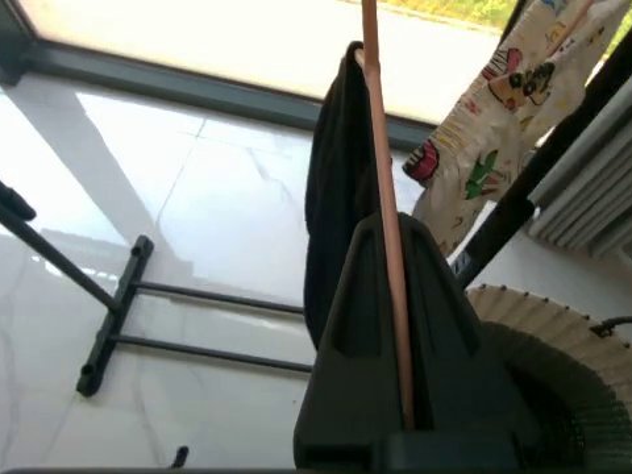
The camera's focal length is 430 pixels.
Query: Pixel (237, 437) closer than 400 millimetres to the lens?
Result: no
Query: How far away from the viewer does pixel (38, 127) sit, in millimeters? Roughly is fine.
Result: about 1139 millimetres
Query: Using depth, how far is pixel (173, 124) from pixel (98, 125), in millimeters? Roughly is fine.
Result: about 187 millimetres
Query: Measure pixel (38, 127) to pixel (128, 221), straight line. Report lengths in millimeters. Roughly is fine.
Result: about 366 millimetres
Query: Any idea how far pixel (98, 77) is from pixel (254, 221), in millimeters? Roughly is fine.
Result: about 602 millimetres
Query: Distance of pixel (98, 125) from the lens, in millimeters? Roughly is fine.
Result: about 1155 millimetres
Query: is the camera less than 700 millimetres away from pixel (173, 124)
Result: no
